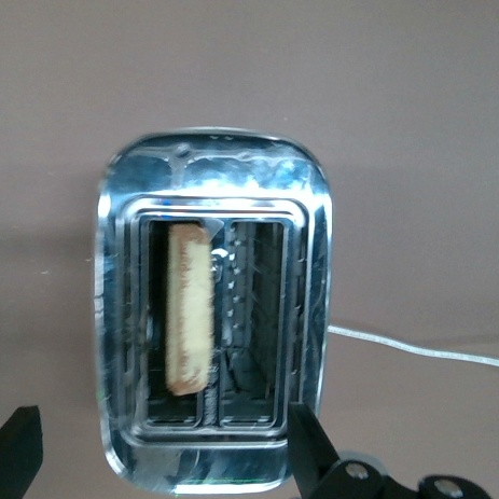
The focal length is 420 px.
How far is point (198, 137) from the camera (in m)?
0.26
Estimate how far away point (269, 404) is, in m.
0.30
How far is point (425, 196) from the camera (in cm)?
44.2
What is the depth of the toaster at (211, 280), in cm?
28.5
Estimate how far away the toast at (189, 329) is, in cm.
24.7
